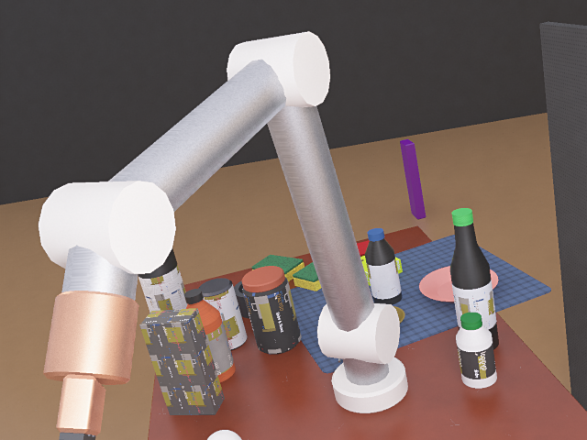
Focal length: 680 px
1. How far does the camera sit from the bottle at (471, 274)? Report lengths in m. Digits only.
1.031
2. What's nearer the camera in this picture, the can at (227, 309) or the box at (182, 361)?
box
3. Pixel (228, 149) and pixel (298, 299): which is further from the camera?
pixel (298, 299)
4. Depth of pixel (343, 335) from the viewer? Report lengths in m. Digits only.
0.977
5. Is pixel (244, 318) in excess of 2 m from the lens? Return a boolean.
false
